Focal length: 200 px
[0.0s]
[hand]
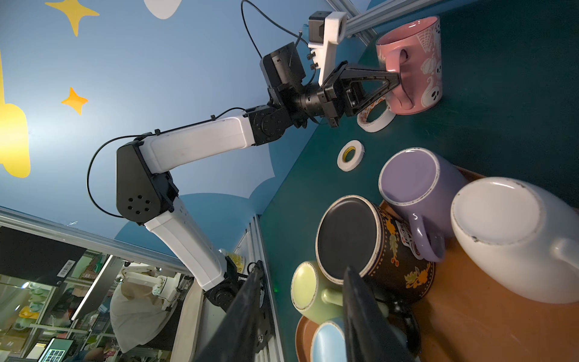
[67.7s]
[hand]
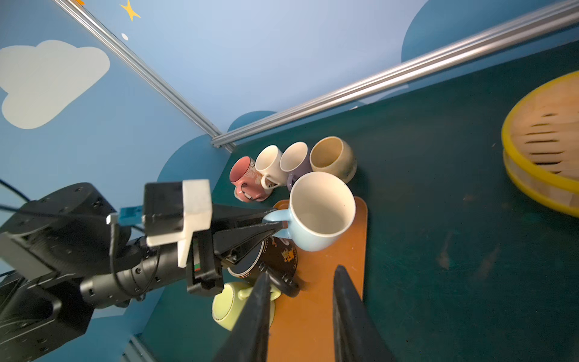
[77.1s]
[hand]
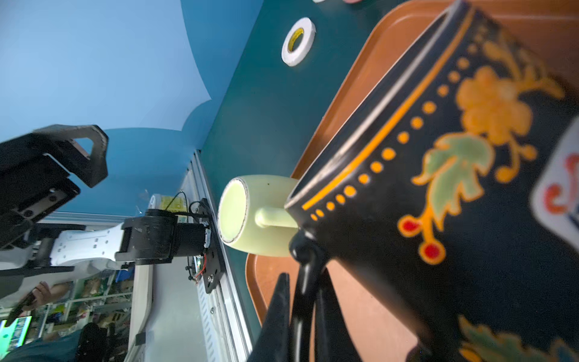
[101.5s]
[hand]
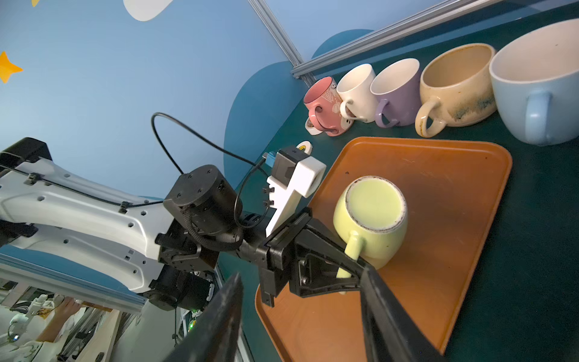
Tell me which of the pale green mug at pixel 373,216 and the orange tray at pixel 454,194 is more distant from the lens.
orange tray

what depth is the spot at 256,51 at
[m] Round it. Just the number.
0.75

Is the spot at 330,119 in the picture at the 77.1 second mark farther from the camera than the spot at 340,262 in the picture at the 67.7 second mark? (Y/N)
N

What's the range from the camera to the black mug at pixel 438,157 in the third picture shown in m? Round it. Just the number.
0.05

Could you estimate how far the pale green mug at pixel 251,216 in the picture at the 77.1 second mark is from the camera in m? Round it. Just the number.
0.16

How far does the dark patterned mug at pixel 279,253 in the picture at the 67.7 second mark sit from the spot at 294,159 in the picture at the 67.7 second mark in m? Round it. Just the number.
0.23

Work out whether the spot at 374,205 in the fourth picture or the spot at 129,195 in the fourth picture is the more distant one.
spot at 129,195 in the fourth picture

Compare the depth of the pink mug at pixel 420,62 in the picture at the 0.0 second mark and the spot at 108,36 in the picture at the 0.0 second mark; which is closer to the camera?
pink mug at pixel 420,62 in the picture at the 0.0 second mark

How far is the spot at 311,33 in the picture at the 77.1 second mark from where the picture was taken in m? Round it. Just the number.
0.32

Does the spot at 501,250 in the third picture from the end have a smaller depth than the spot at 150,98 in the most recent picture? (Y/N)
Y

